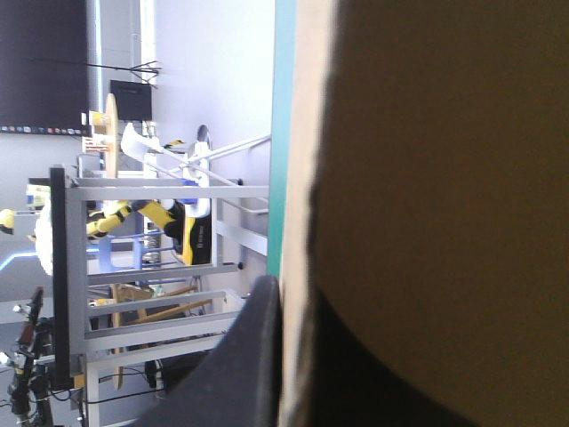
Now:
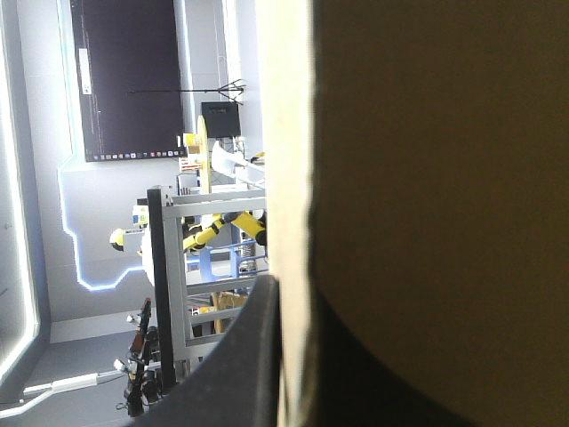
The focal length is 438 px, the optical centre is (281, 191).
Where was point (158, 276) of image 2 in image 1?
[58, 263]
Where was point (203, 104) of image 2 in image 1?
[112, 82]
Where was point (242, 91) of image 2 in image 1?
[156, 73]
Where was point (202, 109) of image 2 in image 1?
[110, 88]
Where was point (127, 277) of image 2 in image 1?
[12, 264]
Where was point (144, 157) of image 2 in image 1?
[40, 133]
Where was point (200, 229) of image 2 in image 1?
[102, 215]
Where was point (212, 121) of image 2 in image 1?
[122, 101]
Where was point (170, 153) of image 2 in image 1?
[70, 131]
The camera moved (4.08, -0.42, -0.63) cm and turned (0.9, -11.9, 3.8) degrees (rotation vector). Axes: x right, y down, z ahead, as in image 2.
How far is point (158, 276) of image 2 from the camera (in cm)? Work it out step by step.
Match in image 1: (58, 263)
Lens distortion: small
Corrected for the turn = (58, 263) rotated by (-0.9, 11.9, -3.8) degrees = (167, 275)
Parallax in x = 167 − 158 = 9 px, too small to triangulate
Estimated depth ≈ 175.6 cm
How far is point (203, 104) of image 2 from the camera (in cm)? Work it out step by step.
Match in image 1: (112, 82)
Lens distortion: small
Corrected for the turn = (112, 82) rotated by (-0.9, 11.9, -3.8) degrees = (204, 103)
Parallax in x = 204 − 203 = 1 px, too small to triangulate
Estimated depth ≈ 565.1 cm
